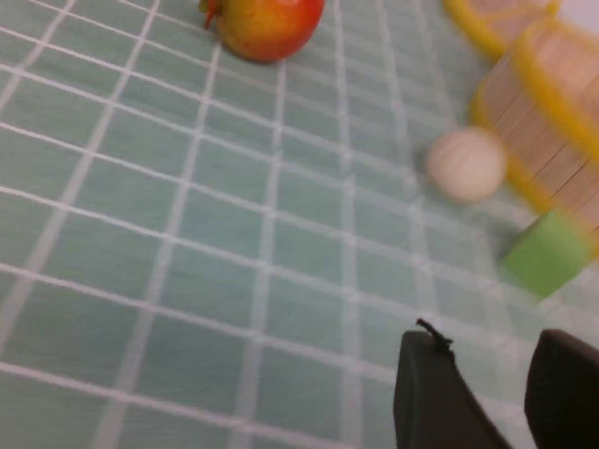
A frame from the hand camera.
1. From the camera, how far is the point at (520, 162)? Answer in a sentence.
I'd estimate 41 cm.
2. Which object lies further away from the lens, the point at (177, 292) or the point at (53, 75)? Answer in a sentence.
The point at (53, 75) is further.
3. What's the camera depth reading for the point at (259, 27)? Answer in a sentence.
I'd say 35 cm.
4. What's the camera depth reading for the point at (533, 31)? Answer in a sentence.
Its depth is about 49 cm.
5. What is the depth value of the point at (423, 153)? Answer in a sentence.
It's 40 cm away.
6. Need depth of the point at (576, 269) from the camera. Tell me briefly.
33 cm.
